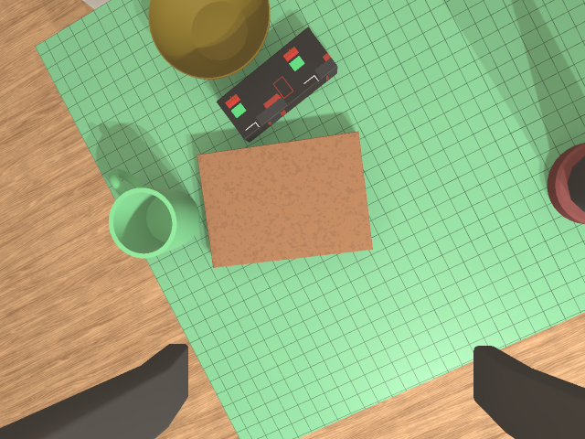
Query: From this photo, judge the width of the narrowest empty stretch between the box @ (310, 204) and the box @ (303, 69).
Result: 0.3in
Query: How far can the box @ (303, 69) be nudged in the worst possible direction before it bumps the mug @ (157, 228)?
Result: 3.7in
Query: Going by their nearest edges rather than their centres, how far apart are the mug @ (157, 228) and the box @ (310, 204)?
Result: 0.5in
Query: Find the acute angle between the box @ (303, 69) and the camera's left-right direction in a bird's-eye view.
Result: 37 deg
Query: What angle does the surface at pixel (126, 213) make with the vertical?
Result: 0 deg
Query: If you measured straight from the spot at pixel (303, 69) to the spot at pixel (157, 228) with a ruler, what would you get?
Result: 9.8in
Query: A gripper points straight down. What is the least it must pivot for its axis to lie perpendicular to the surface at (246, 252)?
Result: 0 deg
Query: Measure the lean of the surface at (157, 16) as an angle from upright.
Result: 24 deg
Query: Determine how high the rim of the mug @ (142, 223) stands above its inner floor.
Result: 2.9in
